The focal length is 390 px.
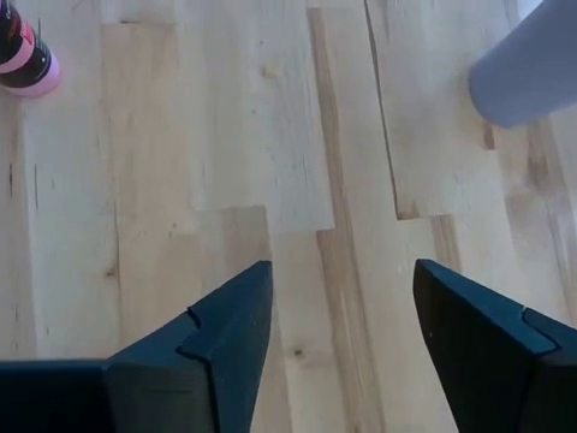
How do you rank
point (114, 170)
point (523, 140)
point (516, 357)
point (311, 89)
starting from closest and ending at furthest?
point (516, 357) → point (114, 170) → point (311, 89) → point (523, 140)

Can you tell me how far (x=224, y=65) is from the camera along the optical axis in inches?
10.01

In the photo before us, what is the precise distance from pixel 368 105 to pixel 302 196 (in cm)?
8.1

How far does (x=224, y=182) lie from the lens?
9.67 inches

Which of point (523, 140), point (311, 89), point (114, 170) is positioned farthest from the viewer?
point (523, 140)

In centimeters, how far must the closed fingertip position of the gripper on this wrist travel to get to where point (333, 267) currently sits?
14.3

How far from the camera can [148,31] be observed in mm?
249

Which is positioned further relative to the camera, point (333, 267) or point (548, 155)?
point (548, 155)

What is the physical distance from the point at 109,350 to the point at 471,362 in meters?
0.208

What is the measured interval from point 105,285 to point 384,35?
0.247 metres

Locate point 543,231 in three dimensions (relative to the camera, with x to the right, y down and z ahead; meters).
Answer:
(0.191, 0.011, 0.276)

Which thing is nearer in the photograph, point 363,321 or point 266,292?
point 266,292

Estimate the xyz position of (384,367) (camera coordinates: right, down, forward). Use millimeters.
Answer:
(62, 97, 247)

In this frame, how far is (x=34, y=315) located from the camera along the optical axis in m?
0.221

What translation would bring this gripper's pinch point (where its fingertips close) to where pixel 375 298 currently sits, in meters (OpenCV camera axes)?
(0.039, 0.036, 0.143)

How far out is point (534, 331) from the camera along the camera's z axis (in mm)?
64

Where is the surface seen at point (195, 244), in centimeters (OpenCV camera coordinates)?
(-5.6, 1.7, 23.9)

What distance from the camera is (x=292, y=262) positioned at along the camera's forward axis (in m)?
0.246

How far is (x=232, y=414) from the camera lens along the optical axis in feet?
0.235

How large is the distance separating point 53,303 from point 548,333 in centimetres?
23.9

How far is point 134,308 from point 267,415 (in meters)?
0.101

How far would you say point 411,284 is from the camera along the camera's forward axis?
0.256 m

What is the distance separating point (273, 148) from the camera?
0.829ft

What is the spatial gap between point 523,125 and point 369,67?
0.129 m

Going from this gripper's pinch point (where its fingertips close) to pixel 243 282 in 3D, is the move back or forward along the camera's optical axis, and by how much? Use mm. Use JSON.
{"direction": "back", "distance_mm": 19}

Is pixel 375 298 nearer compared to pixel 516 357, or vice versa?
pixel 516 357

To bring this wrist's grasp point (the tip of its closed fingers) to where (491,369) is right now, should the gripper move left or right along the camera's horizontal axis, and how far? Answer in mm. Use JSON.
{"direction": "right", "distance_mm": 18}
